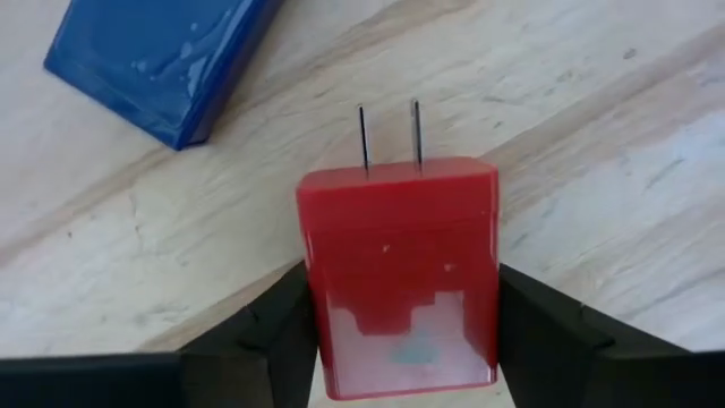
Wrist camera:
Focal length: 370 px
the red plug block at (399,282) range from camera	8 cm.
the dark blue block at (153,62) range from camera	8 cm.
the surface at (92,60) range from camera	8 cm.
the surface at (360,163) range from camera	10 cm.
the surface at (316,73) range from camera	10 cm.
